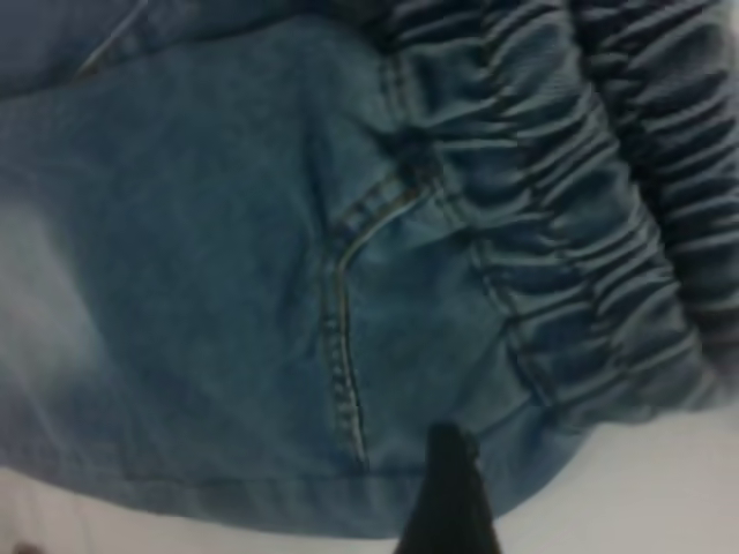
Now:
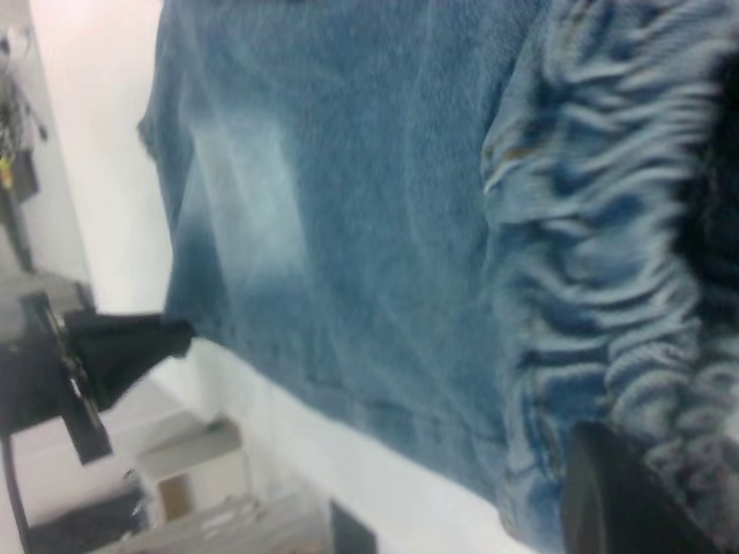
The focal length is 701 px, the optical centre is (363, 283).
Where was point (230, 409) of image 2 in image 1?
[29, 535]
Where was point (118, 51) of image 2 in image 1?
out of view
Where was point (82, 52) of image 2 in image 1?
out of view
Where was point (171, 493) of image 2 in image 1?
out of view
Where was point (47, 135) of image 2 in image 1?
out of view
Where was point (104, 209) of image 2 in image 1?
out of view
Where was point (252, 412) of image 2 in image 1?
[55, 531]
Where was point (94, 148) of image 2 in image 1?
out of view
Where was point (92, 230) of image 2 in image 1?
out of view
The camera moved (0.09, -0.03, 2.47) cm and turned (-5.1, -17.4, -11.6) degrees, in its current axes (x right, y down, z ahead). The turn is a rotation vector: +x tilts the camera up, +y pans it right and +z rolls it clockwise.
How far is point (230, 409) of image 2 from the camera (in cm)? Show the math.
Match in image 1: (29, 535)
Lens distortion: small
Without the rotation = (29, 535) rotated by (5.1, 17.4, 11.6) degrees = (235, 403)
Parallax in y = 403 - 409 = -6 px, too small to triangulate
Estimated depth ≈ 49.3 cm
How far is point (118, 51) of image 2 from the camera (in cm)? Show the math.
Match in image 1: out of view, so can't triangulate
Estimated depth ≈ 51.7 cm
